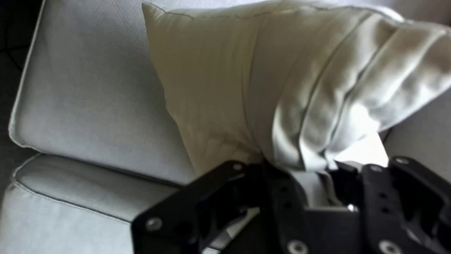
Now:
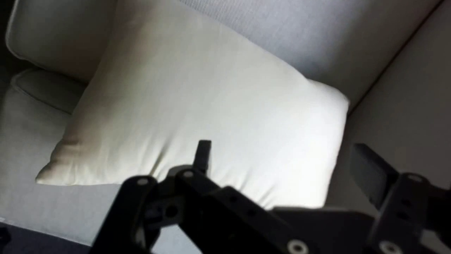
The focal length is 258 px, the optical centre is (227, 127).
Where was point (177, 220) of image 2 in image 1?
on the gripper
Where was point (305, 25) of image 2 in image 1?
hidden
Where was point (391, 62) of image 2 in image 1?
hidden
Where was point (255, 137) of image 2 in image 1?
hidden
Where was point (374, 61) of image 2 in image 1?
hidden
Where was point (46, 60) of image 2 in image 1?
[49, 145]
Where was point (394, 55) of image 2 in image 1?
hidden
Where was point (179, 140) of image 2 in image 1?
hidden
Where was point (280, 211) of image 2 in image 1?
on the gripper
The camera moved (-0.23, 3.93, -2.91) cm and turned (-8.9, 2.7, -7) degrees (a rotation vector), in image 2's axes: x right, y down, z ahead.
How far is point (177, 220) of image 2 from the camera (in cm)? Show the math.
Same point in image 1: it moves with the camera, so can't triangulate
Depth ~ 11.7 cm
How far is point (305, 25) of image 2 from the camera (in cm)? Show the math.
Same point in image 1: hidden, so can't triangulate
Depth ~ 44.4 cm
